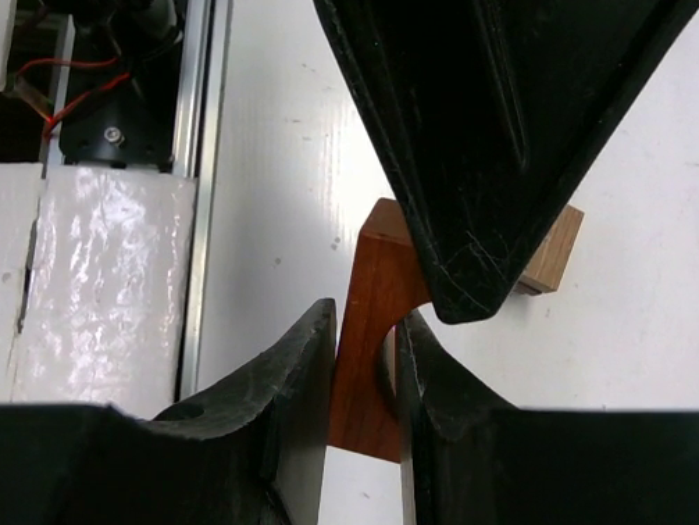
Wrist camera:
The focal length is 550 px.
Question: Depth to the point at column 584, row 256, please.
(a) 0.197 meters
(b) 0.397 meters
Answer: (b) 0.397 meters

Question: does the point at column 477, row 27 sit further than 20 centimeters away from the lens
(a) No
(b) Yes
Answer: (a) No

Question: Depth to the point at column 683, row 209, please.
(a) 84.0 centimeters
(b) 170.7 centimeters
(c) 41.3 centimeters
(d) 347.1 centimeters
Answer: (c) 41.3 centimeters

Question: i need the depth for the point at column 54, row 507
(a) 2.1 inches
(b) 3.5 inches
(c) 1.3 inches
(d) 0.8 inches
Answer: (c) 1.3 inches

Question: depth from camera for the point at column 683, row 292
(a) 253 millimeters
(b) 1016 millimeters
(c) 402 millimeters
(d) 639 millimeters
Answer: (c) 402 millimeters

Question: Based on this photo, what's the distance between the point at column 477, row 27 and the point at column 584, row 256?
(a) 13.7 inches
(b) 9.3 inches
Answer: (a) 13.7 inches

